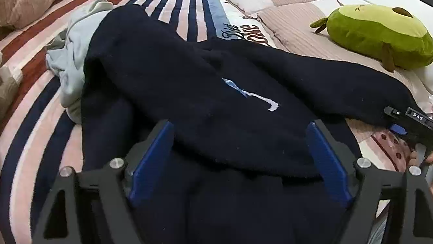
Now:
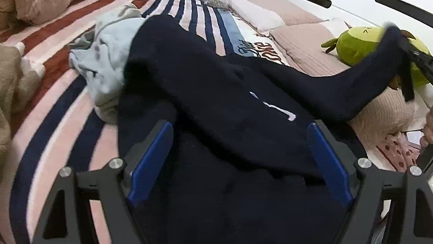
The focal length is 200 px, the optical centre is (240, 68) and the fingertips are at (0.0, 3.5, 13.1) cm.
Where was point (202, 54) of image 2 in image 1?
[170, 44]
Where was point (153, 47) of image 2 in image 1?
[111, 41]
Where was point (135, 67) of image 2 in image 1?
[93, 64]
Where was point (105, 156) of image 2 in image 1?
[73, 157]
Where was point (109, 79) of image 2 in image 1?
[72, 78]
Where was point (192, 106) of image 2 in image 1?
[151, 101]
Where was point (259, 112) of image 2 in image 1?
[236, 102]
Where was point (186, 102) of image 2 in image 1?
[143, 98]
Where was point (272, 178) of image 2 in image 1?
[246, 179]
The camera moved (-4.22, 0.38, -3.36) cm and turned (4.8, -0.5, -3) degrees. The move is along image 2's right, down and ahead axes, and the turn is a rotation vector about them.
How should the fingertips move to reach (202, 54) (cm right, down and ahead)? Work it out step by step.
In image 1: (170, 44)
Lens distortion: too large to triangulate
Estimated depth ~ 29.5 cm
Right of the camera = (x - centre x) * depth / focal length = (202 - 240) * 29.5 / 200 = -5.6 cm
Down from the camera = (y - centre y) * depth / focal length = (54 - 68) * 29.5 / 200 = -2.1 cm
Offset = (right, down, depth) - fingertips = (-5.6, -2.1, 29.5) - (0.0, 3.5, 13.1) = (-5.6, -5.6, 16.4) cm
Would the fingertips close on that exact spot? no
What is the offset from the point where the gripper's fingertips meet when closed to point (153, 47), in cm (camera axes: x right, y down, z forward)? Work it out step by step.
In image 1: (111, 41)
Lens distortion: too large to triangulate
Estimated depth ~ 25.1 cm
Right of the camera ~ -11.8 cm
Down from the camera ~ -2.9 cm
Offset = (right, down, depth) - fingertips = (-11.8, -2.9, 25.1) - (0.0, 3.5, 13.1) = (-11.8, -6.4, 12.0) cm
Would the fingertips close on that exact spot? no
